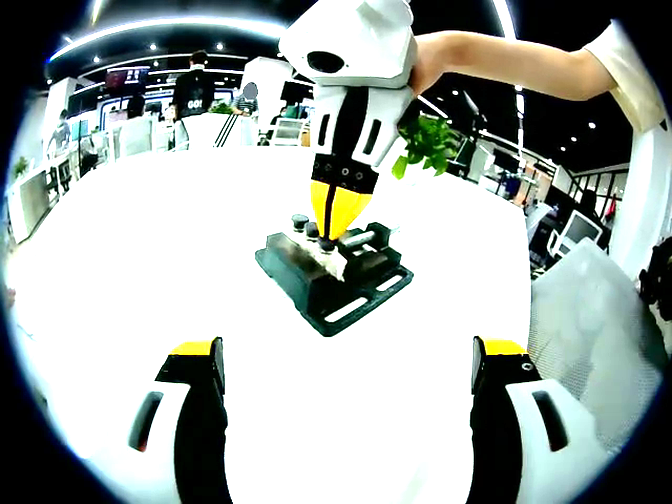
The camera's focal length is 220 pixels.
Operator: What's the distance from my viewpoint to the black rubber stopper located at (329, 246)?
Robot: The estimated depth of the black rubber stopper located at (329, 246) from the camera is 18.4 cm.
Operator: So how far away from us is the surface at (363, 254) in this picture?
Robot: The surface at (363, 254) lies at roughly 25.3 cm from the camera.
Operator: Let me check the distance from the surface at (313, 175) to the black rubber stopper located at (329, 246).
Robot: As the crow flies, the surface at (313, 175) to the black rubber stopper located at (329, 246) is 5.9 cm.
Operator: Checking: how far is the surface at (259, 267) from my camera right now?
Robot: The z-distance from the camera to the surface at (259, 267) is 23.3 cm.
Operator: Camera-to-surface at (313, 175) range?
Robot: The surface at (313, 175) lies at roughly 17.3 cm from the camera.
